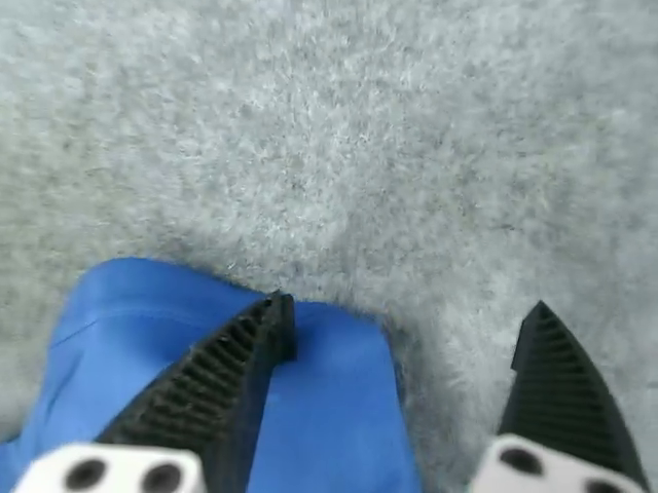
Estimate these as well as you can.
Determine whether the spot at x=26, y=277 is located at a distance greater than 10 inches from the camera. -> no
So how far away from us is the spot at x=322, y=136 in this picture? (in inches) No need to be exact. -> roughly 5 inches
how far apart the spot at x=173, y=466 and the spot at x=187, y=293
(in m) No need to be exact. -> roughly 0.07 metres
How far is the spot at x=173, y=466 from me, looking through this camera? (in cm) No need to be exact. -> roughly 7 centimetres
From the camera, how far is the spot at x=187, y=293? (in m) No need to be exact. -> roughly 0.14 metres
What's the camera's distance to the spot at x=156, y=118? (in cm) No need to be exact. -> roughly 14 centimetres
